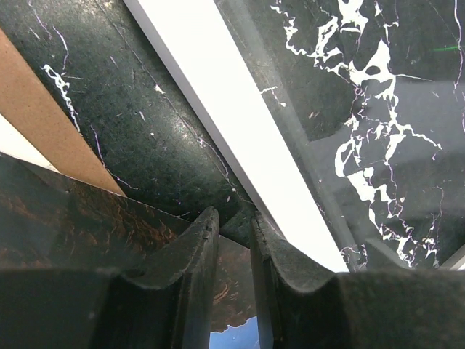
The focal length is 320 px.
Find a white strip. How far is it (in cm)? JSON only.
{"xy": [182, 25], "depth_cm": 11.8}
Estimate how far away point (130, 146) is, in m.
0.130
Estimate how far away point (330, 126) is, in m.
0.167
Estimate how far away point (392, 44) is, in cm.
16.5
